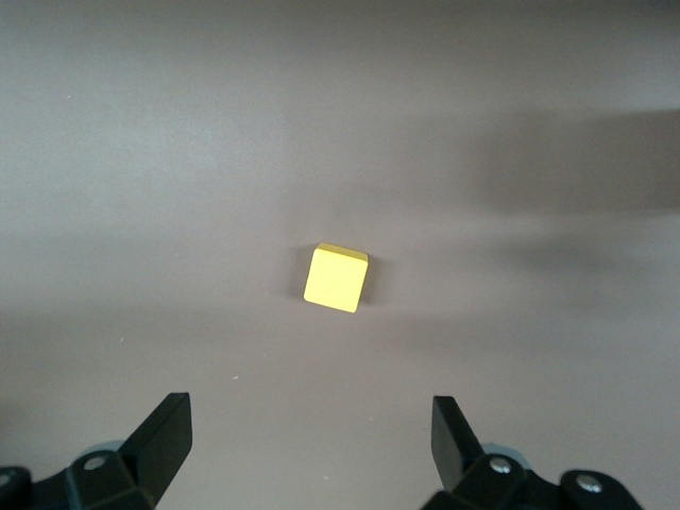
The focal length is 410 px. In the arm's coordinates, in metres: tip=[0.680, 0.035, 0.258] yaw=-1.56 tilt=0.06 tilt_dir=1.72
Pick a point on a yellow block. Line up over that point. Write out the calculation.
Yellow block: pixel (338, 268)
Where the gripper would land: (342, 292)
Gap right in the picture ~ -0.004 m
Gap up in the picture ~ 0.023 m
Picture right, in the arm's axes = (cos(yaw), sin(yaw)) = (cos(-1.56), sin(-1.56)) = (0.011, -1.000)
Picture up, in the arm's axes = (-sin(yaw), cos(yaw)) = (1.000, 0.011)
Move = gap right * picture right + gap up * picture up = -0.004 * (0.011, -1.000) + 0.023 * (1.000, 0.011) = (0.023, 0.004) m
Target = tip + move = (0.680, 0.035) + (0.023, 0.004) = (0.703, 0.039) m
Distance to move = sqrt(0.023**2 + 0.004**2) = 0.023 m
Lined up already (within 0.02 m)? 0.023 >= 0.02, so no
